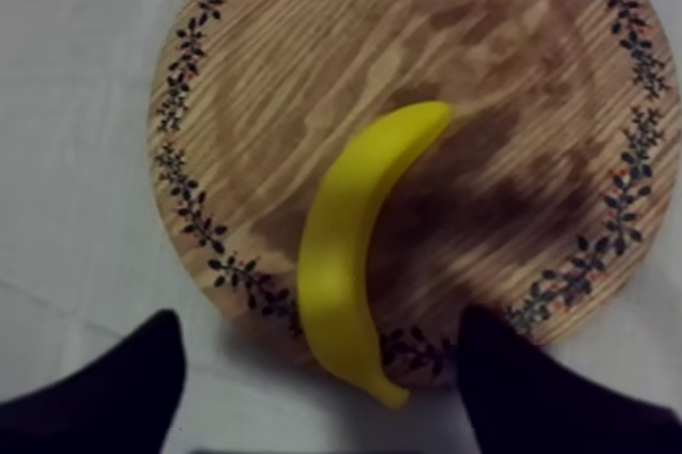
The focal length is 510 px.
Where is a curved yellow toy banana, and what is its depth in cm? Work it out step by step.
Position in the image: (344, 243)
Endpoints: (344, 379), (385, 114)
Size in the image = sqrt((385 - 344)**2 + (379 - 114)**2) = 268 px
Physical size ~ 12.5 cm
Distance from the camera = focal length * physical size / size in the image = 510 * 12.5 / 268 = 23.8 cm
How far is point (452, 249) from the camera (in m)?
0.245
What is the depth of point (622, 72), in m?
0.228
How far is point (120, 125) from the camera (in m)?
0.315
